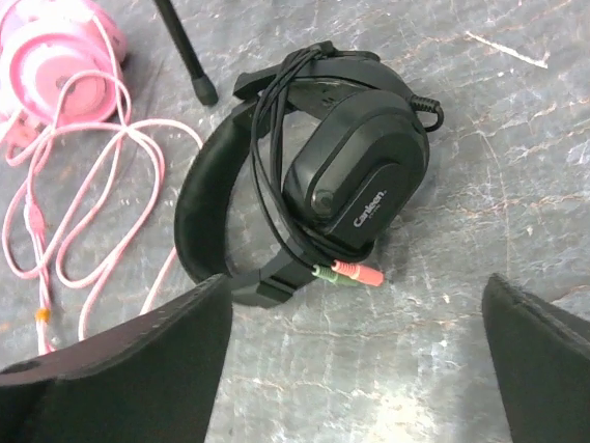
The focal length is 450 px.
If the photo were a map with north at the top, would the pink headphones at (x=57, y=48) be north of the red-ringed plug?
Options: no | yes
yes
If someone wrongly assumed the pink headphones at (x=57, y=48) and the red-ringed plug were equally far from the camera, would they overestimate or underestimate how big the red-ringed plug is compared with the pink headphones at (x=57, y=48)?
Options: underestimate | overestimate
overestimate
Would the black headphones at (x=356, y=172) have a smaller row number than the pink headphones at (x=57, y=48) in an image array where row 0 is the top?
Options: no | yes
no
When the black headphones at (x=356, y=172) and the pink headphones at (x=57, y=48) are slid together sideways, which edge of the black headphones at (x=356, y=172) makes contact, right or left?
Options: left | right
left
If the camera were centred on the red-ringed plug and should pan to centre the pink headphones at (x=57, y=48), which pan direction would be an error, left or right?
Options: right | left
right
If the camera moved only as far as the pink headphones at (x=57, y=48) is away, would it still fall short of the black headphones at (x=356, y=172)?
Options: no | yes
no
